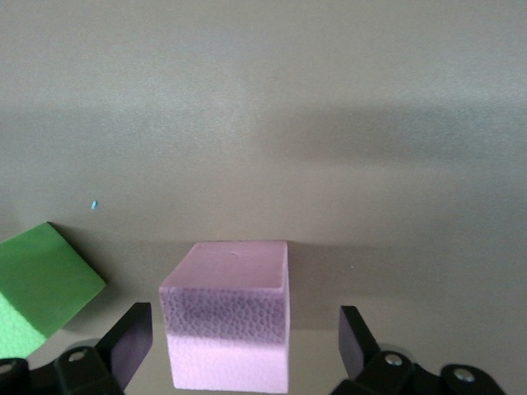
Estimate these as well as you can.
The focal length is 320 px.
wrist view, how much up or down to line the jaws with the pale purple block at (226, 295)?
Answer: up 0.8 inches
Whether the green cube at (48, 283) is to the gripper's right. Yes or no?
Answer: no
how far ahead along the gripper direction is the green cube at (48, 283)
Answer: around 1.1 inches
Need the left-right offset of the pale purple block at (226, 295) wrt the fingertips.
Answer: left 0.3 inches
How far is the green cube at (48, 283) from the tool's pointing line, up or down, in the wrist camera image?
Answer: up 0.4 inches
